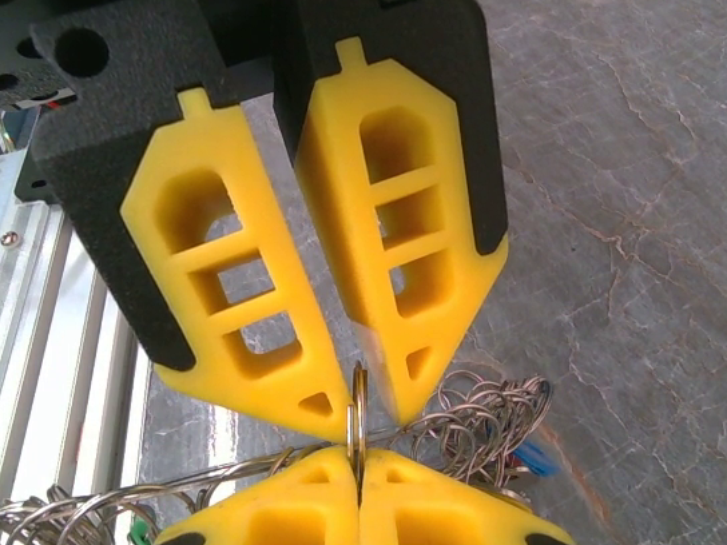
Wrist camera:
Of the two, the point at (679, 486) and the point at (274, 182), which one is farther back? Answer: the point at (274, 182)
Of the two, the point at (206, 335) and the point at (112, 345), which one is farther back? Answer: the point at (112, 345)
Of the two, the point at (159, 72) and the point at (306, 233), which one is farther back? Answer: the point at (306, 233)
I'm wondering how far the point at (159, 72) is from the point at (22, 167). Answer: around 34.3 centimetres
Say the depth of the point at (22, 167). Answer: around 34.3 centimetres
